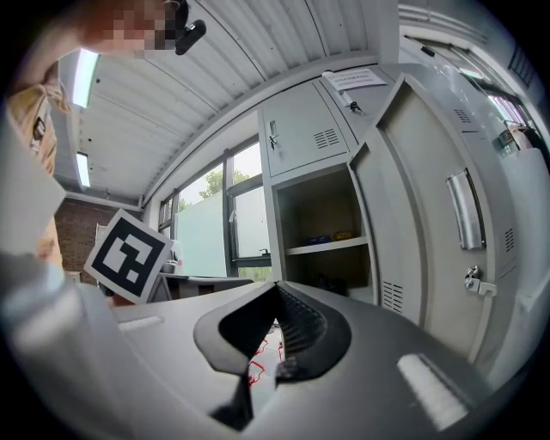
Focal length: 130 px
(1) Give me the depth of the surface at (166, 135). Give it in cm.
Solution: About 136.9cm
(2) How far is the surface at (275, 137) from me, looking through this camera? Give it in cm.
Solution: About 42.4cm
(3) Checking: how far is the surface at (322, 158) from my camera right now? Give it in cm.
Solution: About 33.9cm
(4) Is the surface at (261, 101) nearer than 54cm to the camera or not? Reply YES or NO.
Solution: NO
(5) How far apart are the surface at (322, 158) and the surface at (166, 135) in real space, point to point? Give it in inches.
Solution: About 90.4in
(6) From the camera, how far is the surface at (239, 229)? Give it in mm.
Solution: About 1375mm
